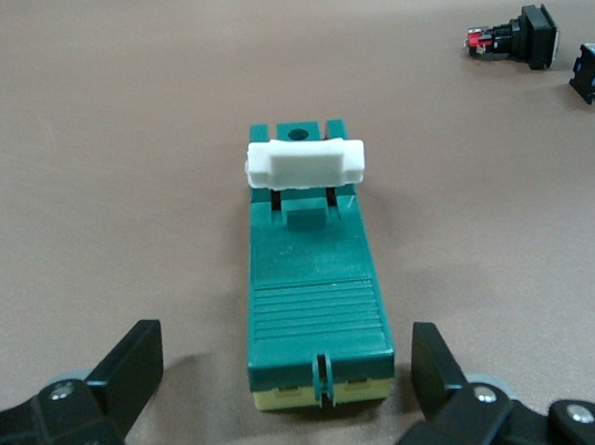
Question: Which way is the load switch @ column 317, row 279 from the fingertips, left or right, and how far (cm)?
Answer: right: 1.2 centimetres

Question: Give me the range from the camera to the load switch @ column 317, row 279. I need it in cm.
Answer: 14.5 centimetres

